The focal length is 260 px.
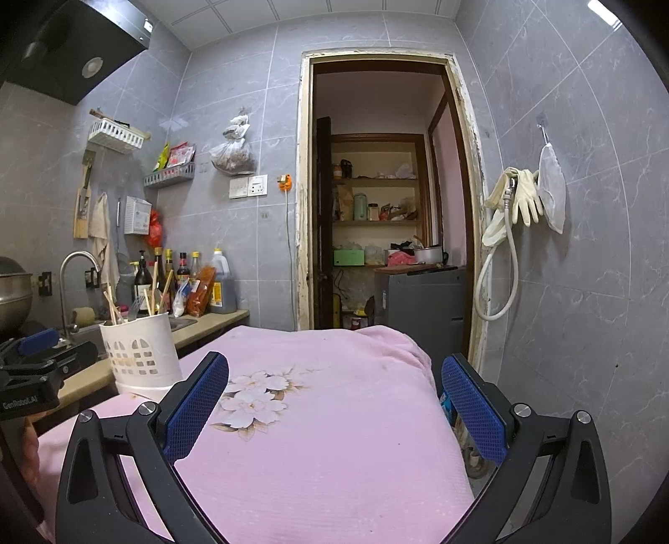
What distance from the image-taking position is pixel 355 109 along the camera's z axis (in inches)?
76.48

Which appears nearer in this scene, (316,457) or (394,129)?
(316,457)

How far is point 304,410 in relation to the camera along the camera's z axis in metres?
0.32

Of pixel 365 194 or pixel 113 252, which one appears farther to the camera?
pixel 365 194

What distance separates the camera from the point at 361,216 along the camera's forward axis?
85.99 inches

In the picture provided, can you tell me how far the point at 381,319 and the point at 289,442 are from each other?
1.26 meters

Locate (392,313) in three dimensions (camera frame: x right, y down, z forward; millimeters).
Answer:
(309, 172, 1283)

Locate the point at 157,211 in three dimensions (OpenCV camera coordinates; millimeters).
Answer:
(-866, -336, 1036)

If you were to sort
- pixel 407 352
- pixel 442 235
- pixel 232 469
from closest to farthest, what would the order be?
1. pixel 232 469
2. pixel 407 352
3. pixel 442 235

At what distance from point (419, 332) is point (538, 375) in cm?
71.8

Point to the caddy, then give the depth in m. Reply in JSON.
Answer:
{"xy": [140, 354], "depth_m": 0.289}

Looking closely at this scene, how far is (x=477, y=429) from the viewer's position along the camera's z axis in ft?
0.23

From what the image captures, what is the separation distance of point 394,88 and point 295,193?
1.47 m

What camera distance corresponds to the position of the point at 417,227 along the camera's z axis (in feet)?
7.14

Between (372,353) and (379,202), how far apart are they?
6.384 ft

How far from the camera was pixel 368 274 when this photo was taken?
2245 mm

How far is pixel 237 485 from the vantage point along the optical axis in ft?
0.56

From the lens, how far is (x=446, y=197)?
172.5cm
